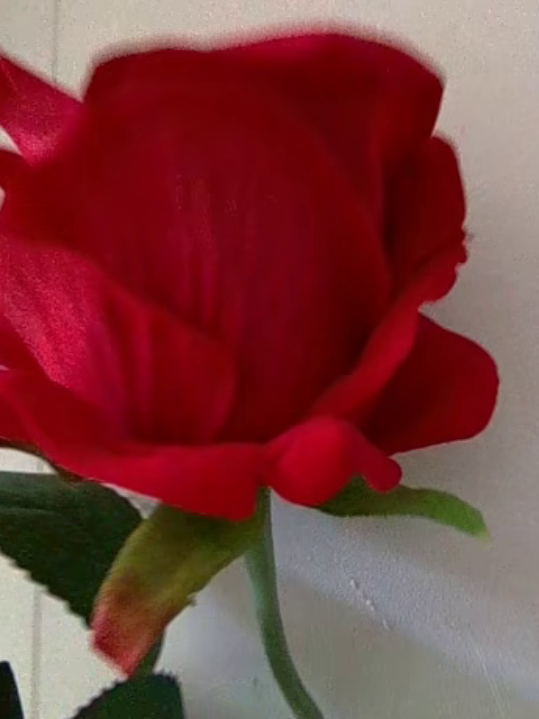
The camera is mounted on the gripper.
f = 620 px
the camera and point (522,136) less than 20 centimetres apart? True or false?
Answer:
True.
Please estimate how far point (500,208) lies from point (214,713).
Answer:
Estimated: 12.2 centimetres.
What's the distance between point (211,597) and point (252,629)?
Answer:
1.1 centimetres
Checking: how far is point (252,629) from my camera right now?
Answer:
Estimated at 12.9 centimetres.
